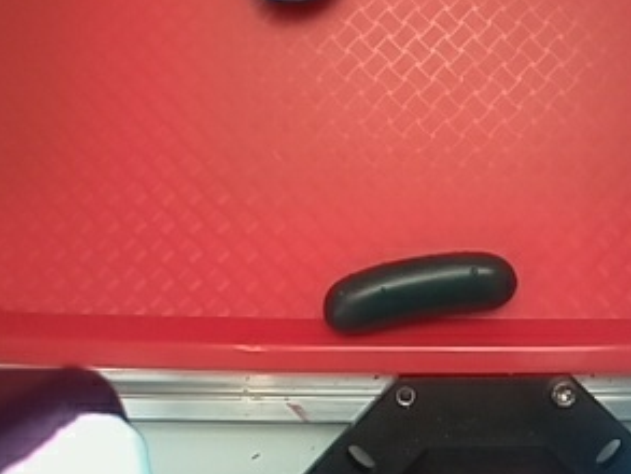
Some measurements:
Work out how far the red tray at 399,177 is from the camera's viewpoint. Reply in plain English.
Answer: 29.9cm or so.
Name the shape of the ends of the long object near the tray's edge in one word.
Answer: Rounded
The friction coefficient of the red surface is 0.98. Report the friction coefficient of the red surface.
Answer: 0.98
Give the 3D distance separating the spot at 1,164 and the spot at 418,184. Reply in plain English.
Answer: About 18.2cm, straight-line.
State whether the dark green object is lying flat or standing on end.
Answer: Lying flat
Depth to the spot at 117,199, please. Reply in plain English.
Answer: 31.3cm, roughly.
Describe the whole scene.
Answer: A dark green, elongated object with rounded ends lies on a red surface with a woven-looking texture, near its raised edge. Below the edge are a silvery metal strip and a black part with screws, with a dark and pale shape in the bottom left corner. Part of another dark object is cut off at the top of the view.
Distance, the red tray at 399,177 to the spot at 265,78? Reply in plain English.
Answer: About 7.2cm.
